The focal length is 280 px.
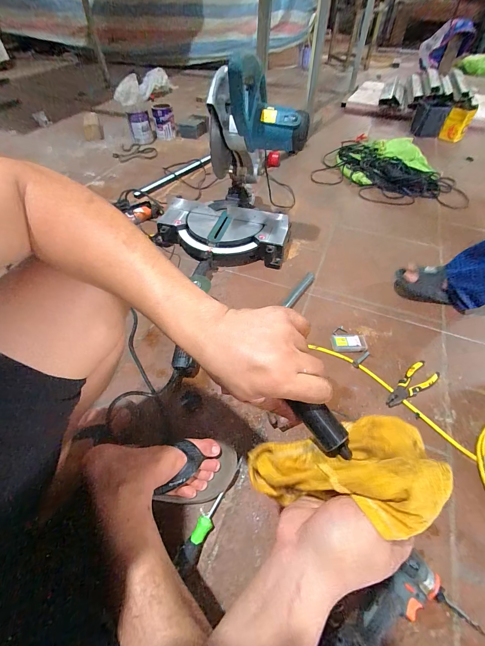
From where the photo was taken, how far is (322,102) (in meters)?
2.11

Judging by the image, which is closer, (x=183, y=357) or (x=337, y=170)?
(x=183, y=357)

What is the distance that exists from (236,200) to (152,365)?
72.5 centimetres

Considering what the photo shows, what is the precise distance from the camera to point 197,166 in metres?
1.43

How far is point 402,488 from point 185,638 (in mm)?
305

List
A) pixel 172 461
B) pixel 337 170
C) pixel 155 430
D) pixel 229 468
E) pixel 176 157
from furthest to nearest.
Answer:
1. pixel 176 157
2. pixel 337 170
3. pixel 155 430
4. pixel 229 468
5. pixel 172 461

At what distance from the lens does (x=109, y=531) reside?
396 mm

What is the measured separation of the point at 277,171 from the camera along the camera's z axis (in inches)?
58.67

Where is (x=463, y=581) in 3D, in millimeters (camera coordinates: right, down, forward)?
(383, 449, 483)

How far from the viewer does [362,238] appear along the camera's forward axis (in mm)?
1093

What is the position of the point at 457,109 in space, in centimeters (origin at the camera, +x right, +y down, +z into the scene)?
(132.4, -131.7, 171.5)

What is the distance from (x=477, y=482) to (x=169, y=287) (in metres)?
0.72

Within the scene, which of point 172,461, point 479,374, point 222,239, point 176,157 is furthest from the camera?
point 176,157

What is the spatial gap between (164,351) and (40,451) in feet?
1.43

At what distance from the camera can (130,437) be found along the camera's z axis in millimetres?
609

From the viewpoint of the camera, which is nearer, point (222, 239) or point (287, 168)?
point (222, 239)

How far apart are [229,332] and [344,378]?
1.813ft

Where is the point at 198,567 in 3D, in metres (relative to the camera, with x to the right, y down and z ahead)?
(-0.077, 0.430, 0.490)

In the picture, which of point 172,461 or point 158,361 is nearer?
point 172,461

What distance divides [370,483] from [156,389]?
55.2 cm

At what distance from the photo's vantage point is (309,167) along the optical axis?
148.4 centimetres

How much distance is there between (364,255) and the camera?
3.352 ft

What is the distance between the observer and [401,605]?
43.2 centimetres
